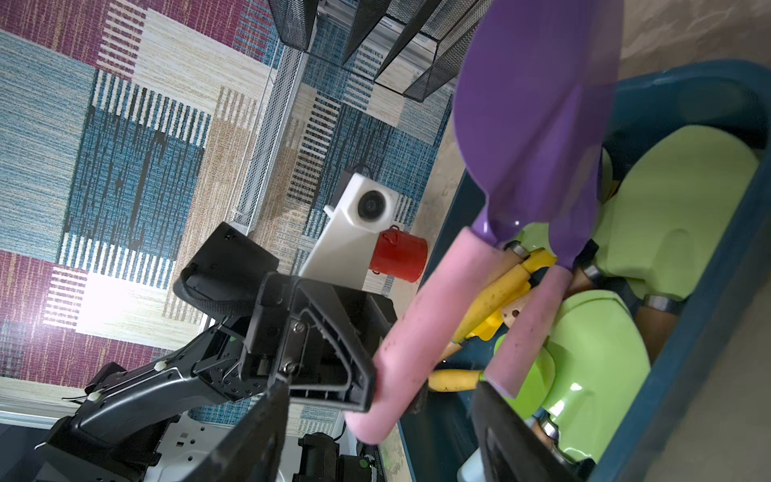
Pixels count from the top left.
To center the gripper on the purple shovel located at (536, 86), go left or right?
(a) left
(b) right
=> (b) right
From the camera's perspective on the wrist, up or down to point at the purple shovel located at (536, 86)?
(a) up
(b) down
=> (a) up
What's the remaining forward stroke to the purple shovel located at (536, 86)?
(a) 1.6 cm
(b) 0.8 cm
(c) 3.2 cm
(d) 6.3 cm
=> (c) 3.2 cm
